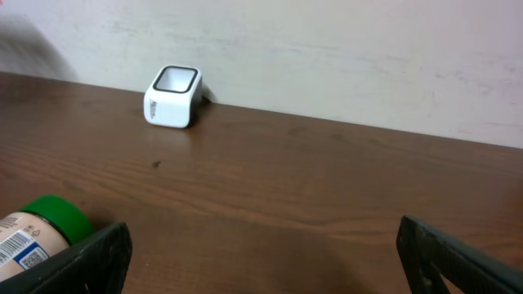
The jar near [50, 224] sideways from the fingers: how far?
About 0.173 m left, I think.
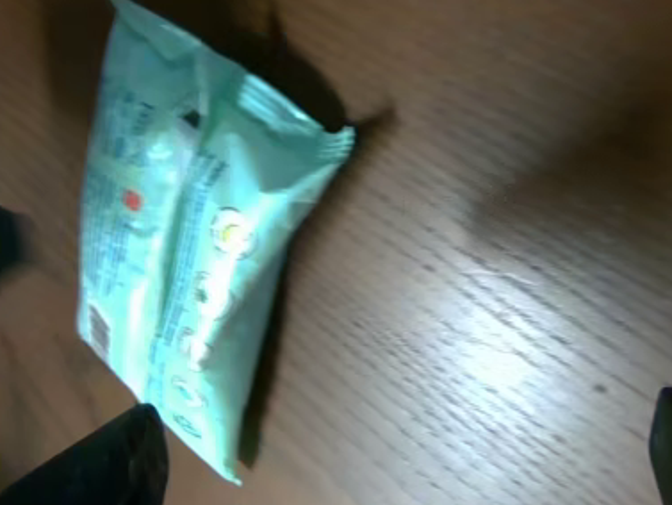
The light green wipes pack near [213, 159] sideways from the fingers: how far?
About 0.045 m left, I think.
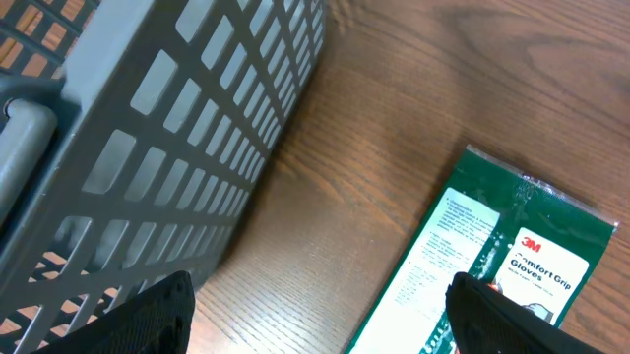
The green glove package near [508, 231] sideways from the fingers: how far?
About 0.169 m right, I think.
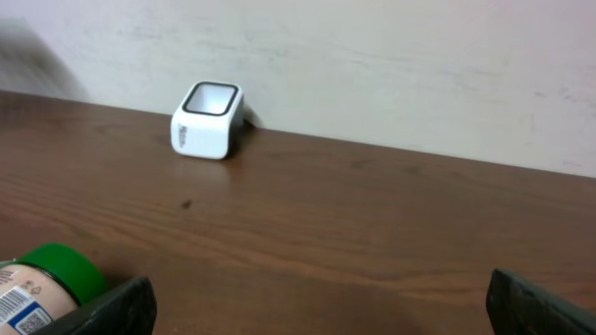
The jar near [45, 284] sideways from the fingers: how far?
About 0.174 m left, I think.
